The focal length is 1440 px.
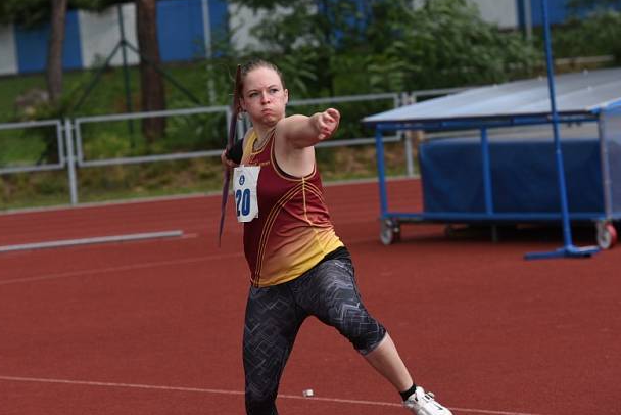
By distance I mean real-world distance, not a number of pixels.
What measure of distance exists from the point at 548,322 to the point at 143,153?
17333 mm

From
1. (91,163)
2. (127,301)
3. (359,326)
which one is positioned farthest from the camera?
(91,163)

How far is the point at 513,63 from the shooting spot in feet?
92.0

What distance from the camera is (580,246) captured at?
45.8 feet

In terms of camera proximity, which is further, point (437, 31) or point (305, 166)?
point (437, 31)

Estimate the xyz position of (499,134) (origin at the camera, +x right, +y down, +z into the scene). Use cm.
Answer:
(203, -78, 1541)

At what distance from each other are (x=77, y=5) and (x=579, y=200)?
41126 mm

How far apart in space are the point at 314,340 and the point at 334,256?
3.92m

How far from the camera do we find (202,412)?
7.65 metres

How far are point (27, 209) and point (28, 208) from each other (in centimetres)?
17

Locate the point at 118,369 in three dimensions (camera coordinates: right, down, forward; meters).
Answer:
(-1.22, 1.03, 9.18)

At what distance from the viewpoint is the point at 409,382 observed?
5762 mm

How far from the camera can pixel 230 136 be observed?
6130mm

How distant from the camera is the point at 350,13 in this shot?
1110 inches

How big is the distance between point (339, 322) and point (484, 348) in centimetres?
349

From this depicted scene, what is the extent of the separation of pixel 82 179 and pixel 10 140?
315 cm

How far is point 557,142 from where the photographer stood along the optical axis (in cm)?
1315

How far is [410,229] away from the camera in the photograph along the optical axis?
17.3 metres

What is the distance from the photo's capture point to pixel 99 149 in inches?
1012

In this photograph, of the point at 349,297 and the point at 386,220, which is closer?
the point at 349,297

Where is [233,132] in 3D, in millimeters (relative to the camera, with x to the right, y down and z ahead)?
(-330, -321, 6142)

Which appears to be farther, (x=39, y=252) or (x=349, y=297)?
(x=39, y=252)

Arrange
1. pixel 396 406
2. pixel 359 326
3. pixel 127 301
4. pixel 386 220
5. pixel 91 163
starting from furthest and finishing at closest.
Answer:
pixel 91 163, pixel 386 220, pixel 127 301, pixel 396 406, pixel 359 326
